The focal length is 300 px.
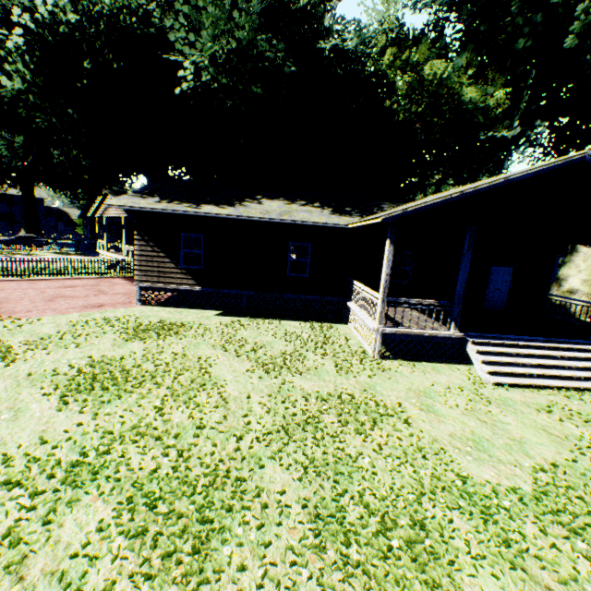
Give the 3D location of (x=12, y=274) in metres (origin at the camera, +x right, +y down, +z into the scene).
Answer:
(-16.97, -1.25, 17.72)

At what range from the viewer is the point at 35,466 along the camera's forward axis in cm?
439

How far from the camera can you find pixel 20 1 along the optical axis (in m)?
11.3

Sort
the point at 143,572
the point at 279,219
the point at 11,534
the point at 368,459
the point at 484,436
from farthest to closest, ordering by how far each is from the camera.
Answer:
the point at 279,219, the point at 484,436, the point at 368,459, the point at 11,534, the point at 143,572

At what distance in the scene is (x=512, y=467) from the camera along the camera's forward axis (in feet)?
17.1

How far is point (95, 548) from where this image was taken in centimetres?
335

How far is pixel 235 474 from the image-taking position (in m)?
4.56

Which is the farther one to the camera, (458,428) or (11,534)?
(458,428)

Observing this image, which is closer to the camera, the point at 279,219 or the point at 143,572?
the point at 143,572

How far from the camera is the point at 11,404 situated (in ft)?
19.0

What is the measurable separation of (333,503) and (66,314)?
12518 mm

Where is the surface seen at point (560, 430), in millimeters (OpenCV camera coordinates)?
(5792, 2961, 6469)

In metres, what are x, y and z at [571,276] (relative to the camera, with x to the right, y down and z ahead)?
(19.50, -1.34, 20.91)

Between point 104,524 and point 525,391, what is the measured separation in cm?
996

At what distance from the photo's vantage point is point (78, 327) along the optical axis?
10438 millimetres

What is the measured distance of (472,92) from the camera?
1969cm

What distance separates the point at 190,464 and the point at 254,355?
4706mm

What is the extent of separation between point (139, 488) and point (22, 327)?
30.6 feet

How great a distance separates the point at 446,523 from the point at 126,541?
13.4ft

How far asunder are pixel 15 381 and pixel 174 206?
8.32 m

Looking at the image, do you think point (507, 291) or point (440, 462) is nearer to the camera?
point (440, 462)

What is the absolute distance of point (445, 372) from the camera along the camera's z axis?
30.0 feet

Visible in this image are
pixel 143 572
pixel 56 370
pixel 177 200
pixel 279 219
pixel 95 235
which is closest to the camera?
pixel 143 572
